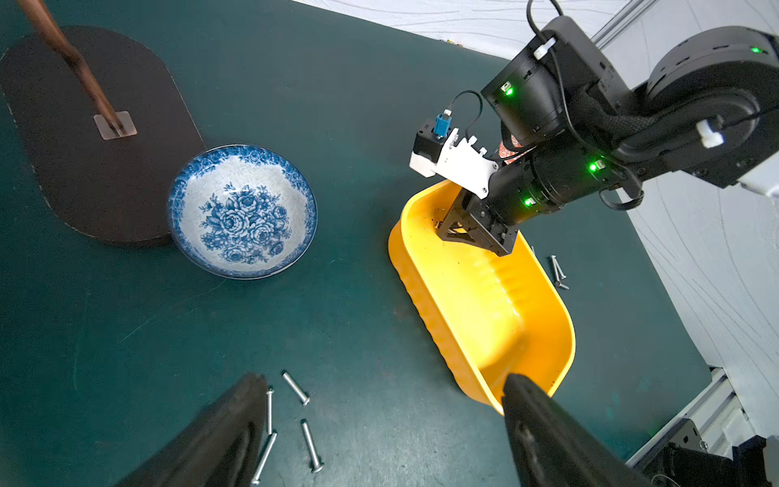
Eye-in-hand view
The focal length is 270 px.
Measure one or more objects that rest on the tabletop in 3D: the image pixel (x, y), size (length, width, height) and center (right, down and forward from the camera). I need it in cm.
- blue floral bowl: [239, 212], [11.1, 11.0, 5.2], [-13.2, -2.1, 25.6] cm

